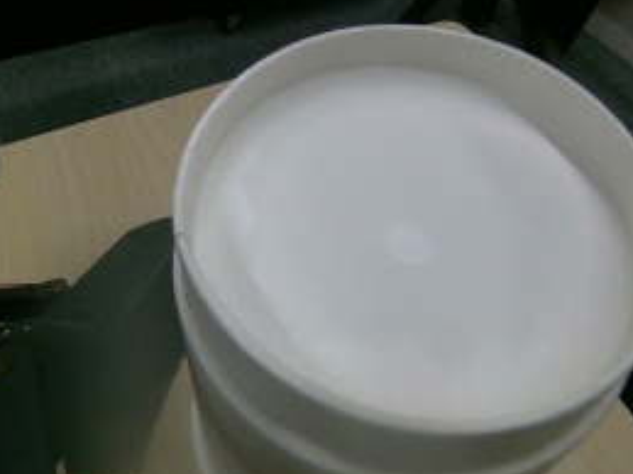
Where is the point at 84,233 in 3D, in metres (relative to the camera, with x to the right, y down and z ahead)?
(-0.194, -0.003, 0.451)

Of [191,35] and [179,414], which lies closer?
[179,414]

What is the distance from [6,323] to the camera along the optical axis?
0.297 m

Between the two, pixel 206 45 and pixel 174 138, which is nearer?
pixel 174 138

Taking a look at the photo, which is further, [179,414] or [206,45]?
[206,45]

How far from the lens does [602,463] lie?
355 mm

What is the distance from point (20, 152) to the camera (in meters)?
0.496

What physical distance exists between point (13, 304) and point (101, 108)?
52.05 inches

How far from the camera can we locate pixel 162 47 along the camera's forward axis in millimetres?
1606

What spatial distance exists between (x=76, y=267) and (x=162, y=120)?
16.7cm

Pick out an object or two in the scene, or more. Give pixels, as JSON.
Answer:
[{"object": "top cup", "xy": [404, 252]}]

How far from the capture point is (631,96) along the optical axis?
1655mm

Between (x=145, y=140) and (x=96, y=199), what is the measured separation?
74mm

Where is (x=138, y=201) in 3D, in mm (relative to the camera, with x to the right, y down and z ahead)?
(-155, -31, 468)

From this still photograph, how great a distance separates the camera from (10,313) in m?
0.295

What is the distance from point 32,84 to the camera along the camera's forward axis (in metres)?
1.525

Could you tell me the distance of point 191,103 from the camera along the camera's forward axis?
53.1cm

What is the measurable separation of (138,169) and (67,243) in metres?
0.089
